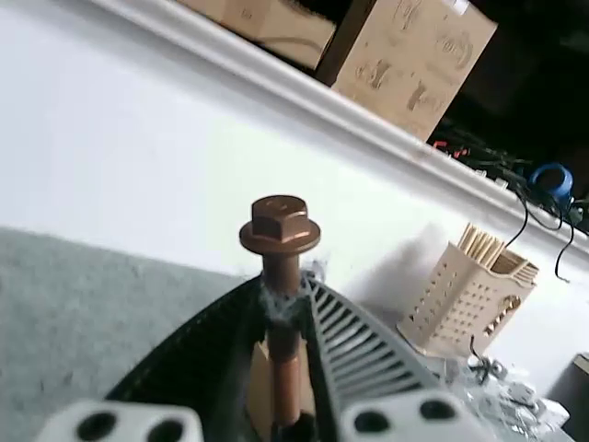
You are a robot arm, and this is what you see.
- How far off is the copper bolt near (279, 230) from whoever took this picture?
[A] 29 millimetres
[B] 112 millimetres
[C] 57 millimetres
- B
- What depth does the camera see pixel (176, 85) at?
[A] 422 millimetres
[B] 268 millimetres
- A
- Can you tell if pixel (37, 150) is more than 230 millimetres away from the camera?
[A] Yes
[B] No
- A
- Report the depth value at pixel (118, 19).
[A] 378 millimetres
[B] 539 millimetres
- A
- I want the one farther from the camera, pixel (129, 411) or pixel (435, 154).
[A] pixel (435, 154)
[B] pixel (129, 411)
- A
